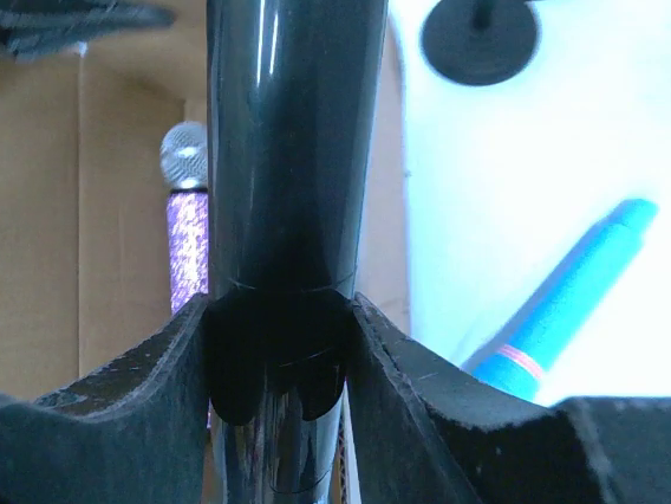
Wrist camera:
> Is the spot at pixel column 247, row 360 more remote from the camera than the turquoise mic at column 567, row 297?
no
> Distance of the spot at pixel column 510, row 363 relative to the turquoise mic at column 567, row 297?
about 2.7 inches
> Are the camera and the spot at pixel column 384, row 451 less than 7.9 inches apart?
yes
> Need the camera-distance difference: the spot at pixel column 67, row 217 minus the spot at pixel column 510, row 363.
about -3.1 inches
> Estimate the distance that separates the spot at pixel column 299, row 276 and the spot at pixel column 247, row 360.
about 1.0 inches
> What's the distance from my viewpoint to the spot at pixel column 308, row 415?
about 5.0 inches
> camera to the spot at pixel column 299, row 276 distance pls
about 4.3 inches
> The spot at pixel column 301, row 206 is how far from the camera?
about 4.1 inches
